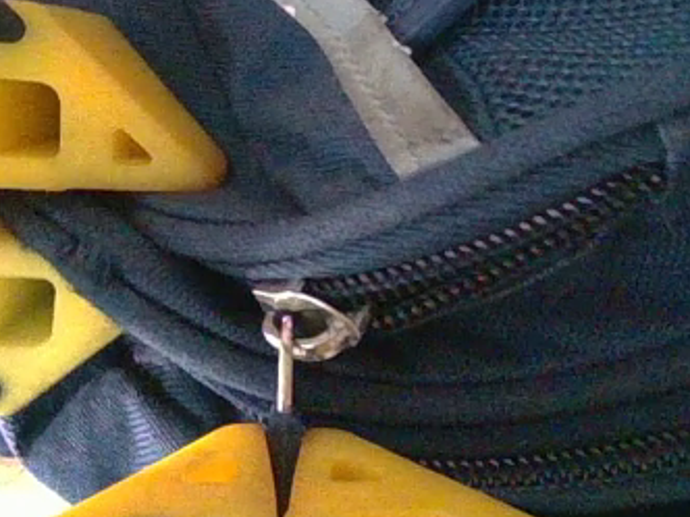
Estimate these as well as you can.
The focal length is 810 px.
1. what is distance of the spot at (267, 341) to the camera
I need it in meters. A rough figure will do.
About 0.10 m from the camera.
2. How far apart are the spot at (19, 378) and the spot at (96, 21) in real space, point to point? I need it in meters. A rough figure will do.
approx 0.05 m
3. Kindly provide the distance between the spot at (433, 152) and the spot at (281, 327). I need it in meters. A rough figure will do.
Looks like 0.03 m.
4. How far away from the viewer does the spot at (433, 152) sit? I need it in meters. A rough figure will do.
Estimated at 0.10 m.
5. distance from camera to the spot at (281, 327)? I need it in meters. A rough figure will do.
It's about 0.10 m away.
